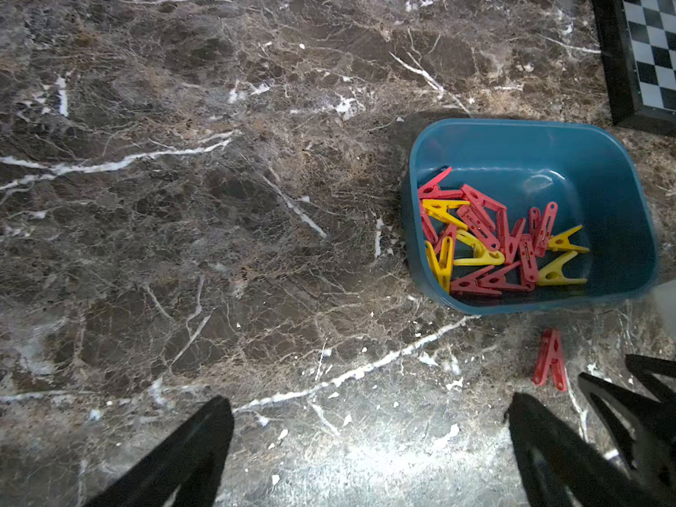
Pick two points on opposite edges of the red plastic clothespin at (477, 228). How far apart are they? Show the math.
Real size ≈ 5.8 cm
Edge pixels: (458, 208), (498, 249)
Size in the image = √((498 − 458)² + (249 − 208)²) = 57 px
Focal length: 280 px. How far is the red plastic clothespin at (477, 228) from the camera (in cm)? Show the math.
Depth = focal length × real size / size in the image = 280 × 5.8 / 57 = 28.5 cm
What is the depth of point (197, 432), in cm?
7.7
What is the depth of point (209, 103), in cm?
29.0
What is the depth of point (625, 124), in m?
0.387
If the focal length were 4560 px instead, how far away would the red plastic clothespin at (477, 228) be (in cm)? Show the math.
Depth = focal length × real size / size in the image = 4560 × 5.8 / 57 = 464.0 cm
